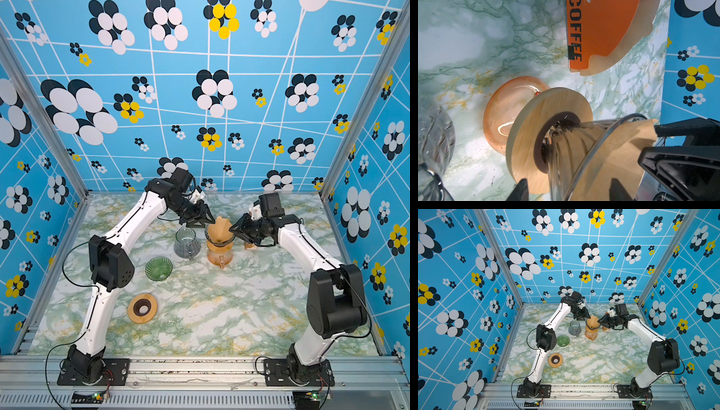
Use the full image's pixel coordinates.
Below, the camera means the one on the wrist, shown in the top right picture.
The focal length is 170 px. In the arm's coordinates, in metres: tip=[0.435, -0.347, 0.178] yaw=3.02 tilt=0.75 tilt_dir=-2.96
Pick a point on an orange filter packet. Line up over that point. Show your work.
Orange filter packet: at (604, 22)
Where the gripper would land: (515, 140)
Error right in the image ≈ 0.137 m
Error up in the image ≈ 0.091 m
Image right, in the arm's axes = (cos(yaw), sin(yaw)) = (cos(3.02), sin(3.02)) = (-0.993, 0.121)
Image up, in the arm's axes = (-sin(yaw), cos(yaw)) = (-0.121, -0.993)
Move = error right · image right + error up · image up = 0.137 · (-0.993, 0.121) + 0.091 · (-0.121, -0.993) = (-0.147, -0.074) m
Goal = tip + move = (0.435, -0.347) + (-0.147, -0.074) = (0.288, -0.421) m
Length of the move = √((-0.147)² + (-0.074)²) = 0.165 m
Already lined up (within 0.02 m)? 0.165 ≥ 0.02, so no
